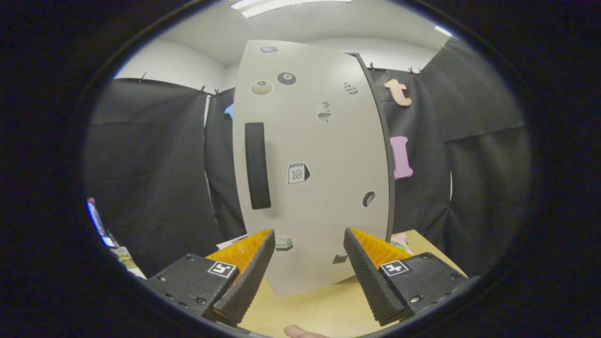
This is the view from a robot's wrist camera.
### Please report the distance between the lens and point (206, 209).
Around 35.8 in

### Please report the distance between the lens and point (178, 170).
Around 29.4 in

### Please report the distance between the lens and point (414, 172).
Around 30.8 in

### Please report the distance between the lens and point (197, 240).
Around 29.7 in

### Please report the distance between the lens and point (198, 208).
Around 33.3 in

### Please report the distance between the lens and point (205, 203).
Around 35.9 in

